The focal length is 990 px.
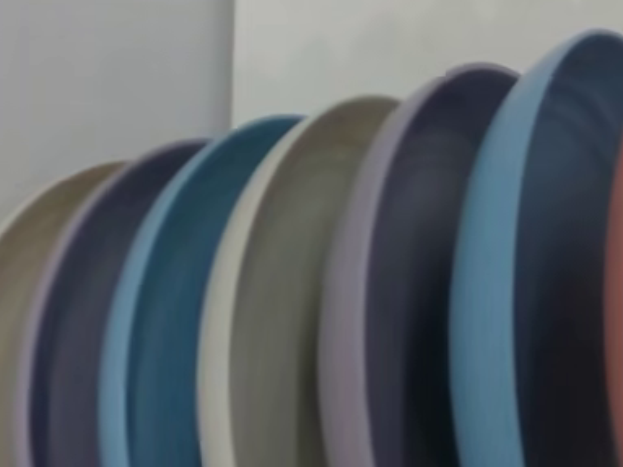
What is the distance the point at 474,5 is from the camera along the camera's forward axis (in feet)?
1.46

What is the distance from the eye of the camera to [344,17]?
1.570 ft

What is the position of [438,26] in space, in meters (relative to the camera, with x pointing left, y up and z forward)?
(-0.057, 0.093, 0.453)

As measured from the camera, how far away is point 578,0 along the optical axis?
0.42 meters

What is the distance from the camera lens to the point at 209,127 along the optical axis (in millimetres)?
519

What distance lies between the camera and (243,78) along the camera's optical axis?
50.4cm

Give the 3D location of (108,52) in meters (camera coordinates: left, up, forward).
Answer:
(0.099, 0.088, 0.495)

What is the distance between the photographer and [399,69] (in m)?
0.46

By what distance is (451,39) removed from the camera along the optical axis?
44.8 centimetres

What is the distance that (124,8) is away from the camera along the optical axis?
50.2cm

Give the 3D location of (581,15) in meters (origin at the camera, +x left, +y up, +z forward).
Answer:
(-0.113, 0.091, 0.419)

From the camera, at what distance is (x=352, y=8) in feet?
1.56
